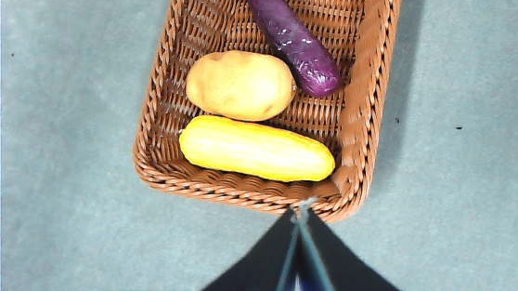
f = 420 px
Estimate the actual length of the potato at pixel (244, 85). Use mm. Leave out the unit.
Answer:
91
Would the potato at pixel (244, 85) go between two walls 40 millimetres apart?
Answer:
no
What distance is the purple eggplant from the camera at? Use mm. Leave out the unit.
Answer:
344
